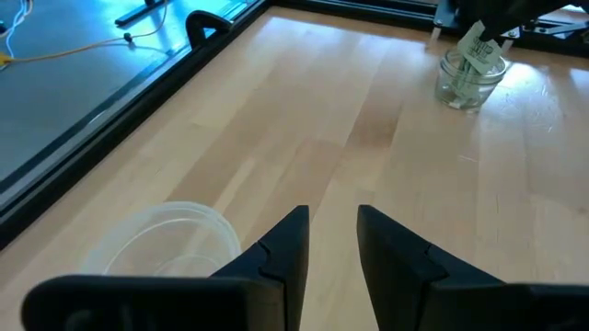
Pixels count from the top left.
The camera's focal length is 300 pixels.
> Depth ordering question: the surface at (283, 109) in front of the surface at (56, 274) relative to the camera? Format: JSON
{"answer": false}
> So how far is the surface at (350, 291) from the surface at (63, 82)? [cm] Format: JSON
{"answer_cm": 243.8}
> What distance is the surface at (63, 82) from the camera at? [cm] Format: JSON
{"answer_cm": 195.4}
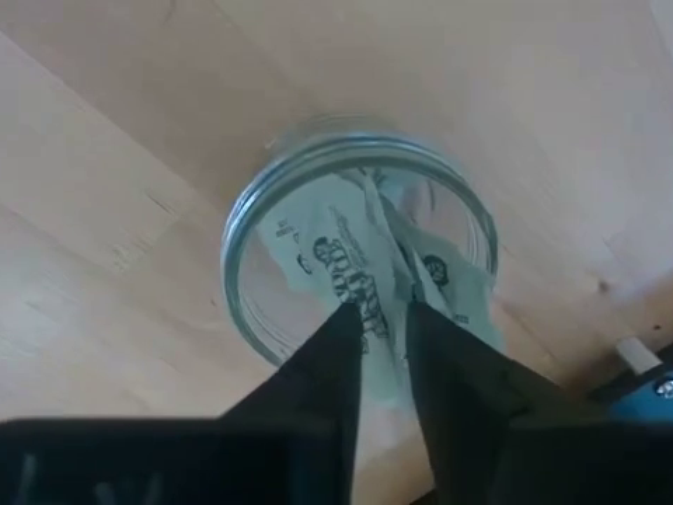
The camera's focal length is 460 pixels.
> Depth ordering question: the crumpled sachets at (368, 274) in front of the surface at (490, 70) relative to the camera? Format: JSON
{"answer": true}
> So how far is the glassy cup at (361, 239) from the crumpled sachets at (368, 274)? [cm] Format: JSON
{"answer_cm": 0.9}
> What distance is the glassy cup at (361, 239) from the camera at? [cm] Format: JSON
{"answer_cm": 10.9}
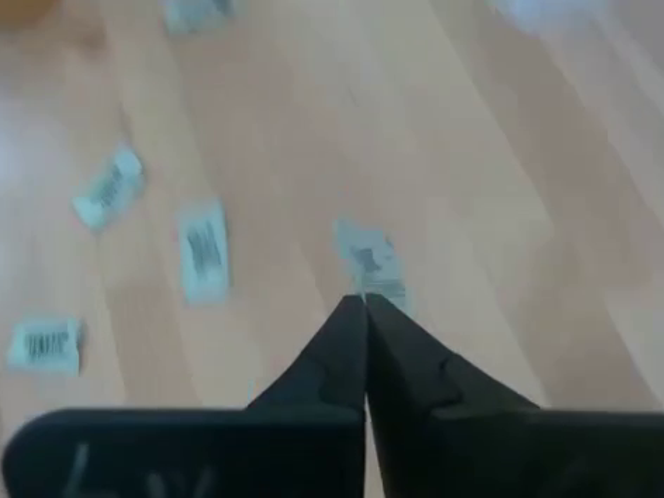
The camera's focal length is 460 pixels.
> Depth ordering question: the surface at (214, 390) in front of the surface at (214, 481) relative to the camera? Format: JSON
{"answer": false}
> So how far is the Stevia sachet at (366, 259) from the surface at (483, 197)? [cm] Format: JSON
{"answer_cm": 7.8}
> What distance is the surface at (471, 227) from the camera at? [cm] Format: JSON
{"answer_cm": 26.9}
